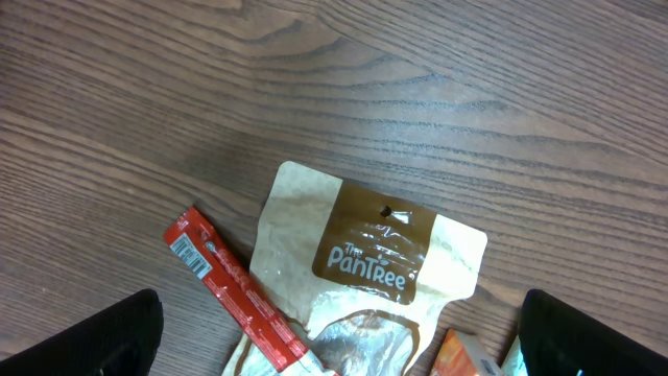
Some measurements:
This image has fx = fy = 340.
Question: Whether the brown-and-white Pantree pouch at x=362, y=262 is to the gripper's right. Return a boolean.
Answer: true

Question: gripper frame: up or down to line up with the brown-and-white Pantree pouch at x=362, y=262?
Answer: down

